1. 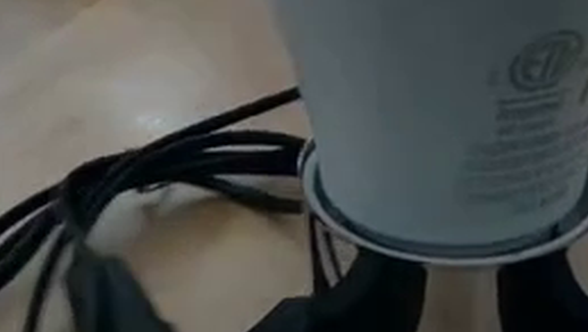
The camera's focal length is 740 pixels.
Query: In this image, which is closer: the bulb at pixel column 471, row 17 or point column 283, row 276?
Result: bulb at pixel column 471, row 17
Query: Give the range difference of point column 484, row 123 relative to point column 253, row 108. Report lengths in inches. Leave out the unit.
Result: -8.3
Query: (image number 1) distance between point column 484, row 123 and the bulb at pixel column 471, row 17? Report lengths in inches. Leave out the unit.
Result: 0.5
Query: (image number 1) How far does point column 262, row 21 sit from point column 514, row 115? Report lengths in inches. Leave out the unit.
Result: 13.1
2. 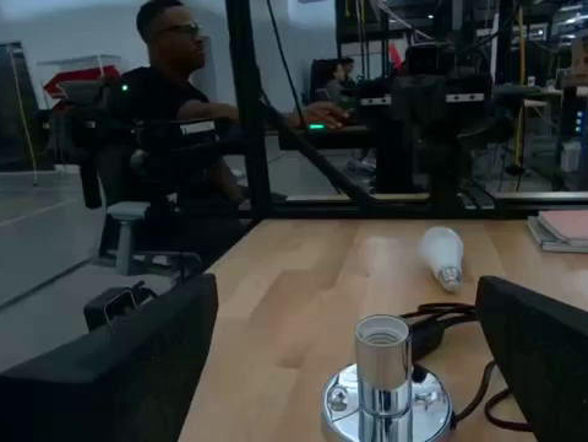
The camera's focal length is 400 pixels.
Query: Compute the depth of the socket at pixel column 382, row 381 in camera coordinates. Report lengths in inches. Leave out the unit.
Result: 10.4
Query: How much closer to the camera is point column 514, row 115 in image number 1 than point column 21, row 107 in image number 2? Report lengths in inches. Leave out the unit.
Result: 177.0
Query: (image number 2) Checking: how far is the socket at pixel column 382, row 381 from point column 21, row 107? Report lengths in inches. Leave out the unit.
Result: 215.7
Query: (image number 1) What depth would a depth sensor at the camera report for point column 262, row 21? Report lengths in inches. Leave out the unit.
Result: 15.3
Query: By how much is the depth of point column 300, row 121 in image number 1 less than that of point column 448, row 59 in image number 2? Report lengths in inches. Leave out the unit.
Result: 11.5
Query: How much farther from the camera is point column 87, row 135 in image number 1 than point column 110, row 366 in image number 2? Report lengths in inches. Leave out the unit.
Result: 9.5
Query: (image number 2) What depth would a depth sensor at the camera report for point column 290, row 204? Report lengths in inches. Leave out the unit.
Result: 33.4
